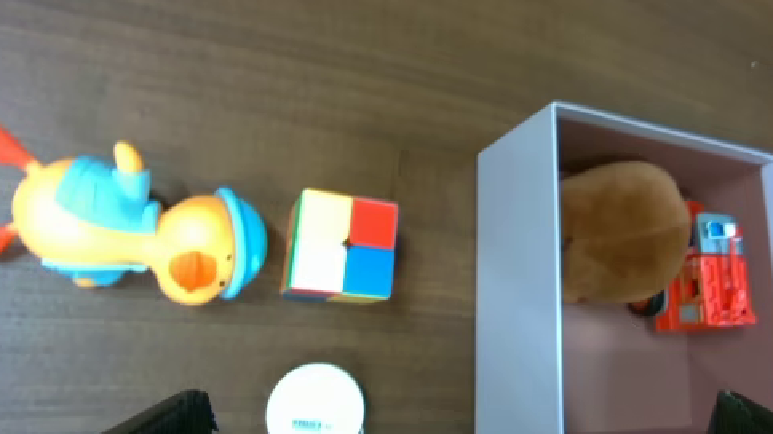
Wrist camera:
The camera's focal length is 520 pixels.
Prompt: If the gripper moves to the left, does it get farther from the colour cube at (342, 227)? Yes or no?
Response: No

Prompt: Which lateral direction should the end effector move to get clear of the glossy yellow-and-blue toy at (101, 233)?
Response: Right

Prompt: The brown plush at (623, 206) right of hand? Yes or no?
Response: Yes

